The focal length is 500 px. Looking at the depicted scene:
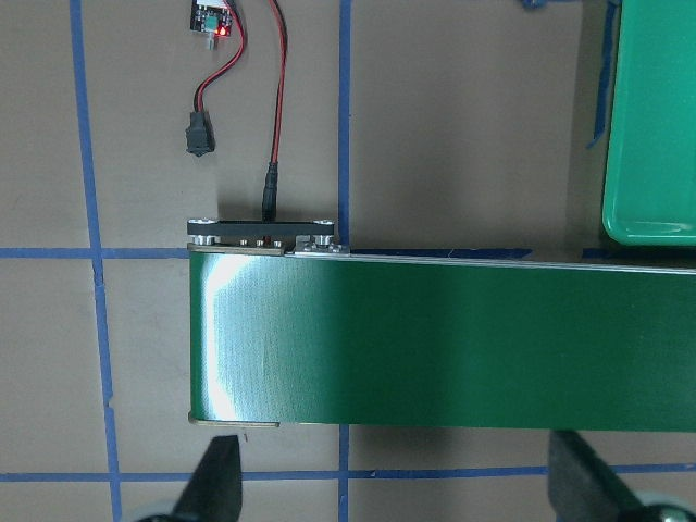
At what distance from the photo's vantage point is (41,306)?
496 mm

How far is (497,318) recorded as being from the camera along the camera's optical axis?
43.7 cm

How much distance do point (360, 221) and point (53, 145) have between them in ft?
0.969

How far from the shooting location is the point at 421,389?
0.445m

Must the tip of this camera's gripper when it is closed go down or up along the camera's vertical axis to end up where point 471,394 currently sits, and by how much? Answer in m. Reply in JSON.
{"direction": "down", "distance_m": 0.059}

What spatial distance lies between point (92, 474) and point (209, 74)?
42.7 centimetres

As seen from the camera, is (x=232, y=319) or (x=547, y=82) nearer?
(x=232, y=319)

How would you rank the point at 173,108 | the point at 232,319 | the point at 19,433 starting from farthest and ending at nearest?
1. the point at 19,433
2. the point at 173,108
3. the point at 232,319

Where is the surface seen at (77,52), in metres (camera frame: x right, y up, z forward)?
(-0.247, 0.191, 0.455)

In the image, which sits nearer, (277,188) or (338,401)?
(338,401)

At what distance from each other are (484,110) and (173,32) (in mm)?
295

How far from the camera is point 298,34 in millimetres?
459

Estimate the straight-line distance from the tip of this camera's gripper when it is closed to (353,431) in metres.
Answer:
0.391

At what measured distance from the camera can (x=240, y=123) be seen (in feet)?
1.545

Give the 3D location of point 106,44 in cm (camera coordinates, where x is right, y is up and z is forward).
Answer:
(-22.1, 19.8, 45.4)

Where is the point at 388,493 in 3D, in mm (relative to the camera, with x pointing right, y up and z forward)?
(41, -249, 546)

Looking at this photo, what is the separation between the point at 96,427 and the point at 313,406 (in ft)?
0.813

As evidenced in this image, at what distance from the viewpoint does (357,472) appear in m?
0.541

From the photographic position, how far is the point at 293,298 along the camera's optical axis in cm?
42.8

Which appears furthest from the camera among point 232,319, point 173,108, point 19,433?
point 19,433

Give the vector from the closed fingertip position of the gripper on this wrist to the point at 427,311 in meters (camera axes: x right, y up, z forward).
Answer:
(0.054, 0.016, 0.274)

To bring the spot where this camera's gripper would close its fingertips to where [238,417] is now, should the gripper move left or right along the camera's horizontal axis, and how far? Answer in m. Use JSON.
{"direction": "left", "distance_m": 0.111}

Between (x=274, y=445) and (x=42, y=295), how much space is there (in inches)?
10.89

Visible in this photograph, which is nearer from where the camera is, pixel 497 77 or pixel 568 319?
pixel 568 319

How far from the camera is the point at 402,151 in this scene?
482 millimetres

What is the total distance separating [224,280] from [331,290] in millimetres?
90

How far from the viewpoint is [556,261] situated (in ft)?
1.660
